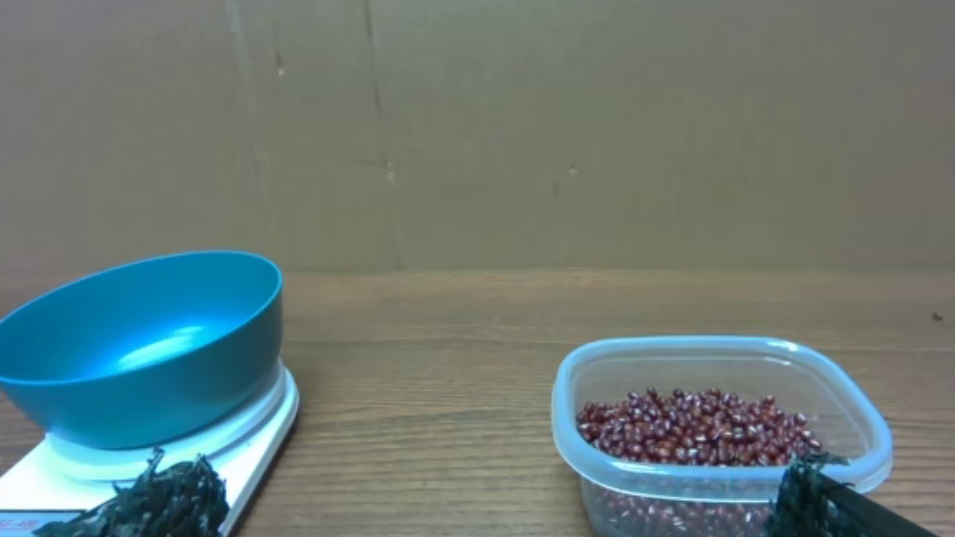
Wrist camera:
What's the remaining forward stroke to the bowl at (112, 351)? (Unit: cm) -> 27.0
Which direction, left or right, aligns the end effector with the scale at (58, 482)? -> left
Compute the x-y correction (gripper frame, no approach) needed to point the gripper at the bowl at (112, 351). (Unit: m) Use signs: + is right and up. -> (-0.281, -0.138)
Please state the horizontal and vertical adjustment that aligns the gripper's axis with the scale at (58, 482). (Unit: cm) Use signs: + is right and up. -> (-26.1, -16.9)
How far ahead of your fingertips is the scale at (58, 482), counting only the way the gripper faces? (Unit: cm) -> 17.6
